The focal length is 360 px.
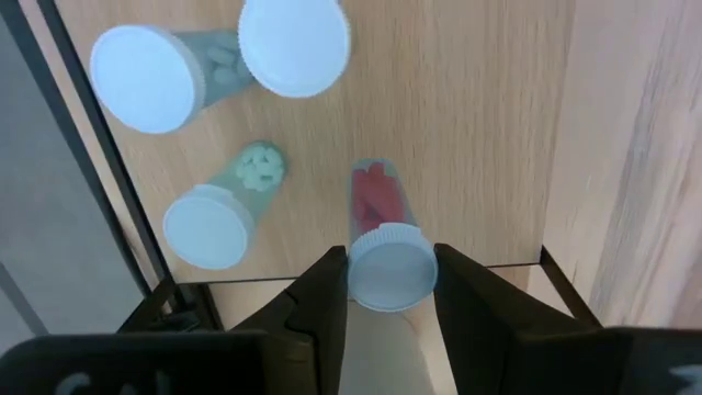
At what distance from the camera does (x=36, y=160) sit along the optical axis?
217mm

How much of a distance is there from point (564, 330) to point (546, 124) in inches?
4.53

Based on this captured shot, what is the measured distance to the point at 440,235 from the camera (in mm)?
174

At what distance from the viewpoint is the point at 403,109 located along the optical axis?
0.149 m

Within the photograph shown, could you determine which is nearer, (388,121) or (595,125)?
(388,121)

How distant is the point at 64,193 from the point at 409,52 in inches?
9.16

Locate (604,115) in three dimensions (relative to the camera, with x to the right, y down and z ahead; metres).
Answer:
(0.136, -0.046, 0.191)

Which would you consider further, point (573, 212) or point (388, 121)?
point (573, 212)

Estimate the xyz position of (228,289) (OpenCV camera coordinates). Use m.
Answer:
(-0.088, 0.062, 0.249)

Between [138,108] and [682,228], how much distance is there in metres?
0.293

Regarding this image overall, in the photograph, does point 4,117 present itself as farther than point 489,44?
Yes

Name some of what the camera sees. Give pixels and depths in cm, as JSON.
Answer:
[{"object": "red-filled bottle", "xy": [377, 224], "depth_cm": 11.1}]

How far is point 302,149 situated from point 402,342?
14.9 cm

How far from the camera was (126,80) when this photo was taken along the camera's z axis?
8.9cm

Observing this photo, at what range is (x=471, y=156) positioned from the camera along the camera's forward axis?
156mm

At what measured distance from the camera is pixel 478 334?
0.237ft

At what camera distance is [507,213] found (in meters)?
0.167

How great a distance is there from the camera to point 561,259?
23.5cm
